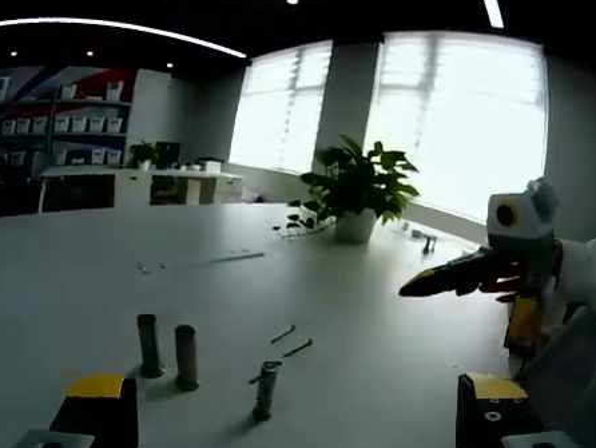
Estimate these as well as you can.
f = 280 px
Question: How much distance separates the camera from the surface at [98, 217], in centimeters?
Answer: 74.0 cm

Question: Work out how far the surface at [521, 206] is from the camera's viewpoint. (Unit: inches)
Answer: 8.6 in

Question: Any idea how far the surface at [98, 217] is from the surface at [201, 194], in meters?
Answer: 2.966 m

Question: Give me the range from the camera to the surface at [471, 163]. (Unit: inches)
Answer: 84.0 in

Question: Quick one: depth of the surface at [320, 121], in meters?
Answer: 3.154 m

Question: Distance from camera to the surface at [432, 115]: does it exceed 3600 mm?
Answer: no

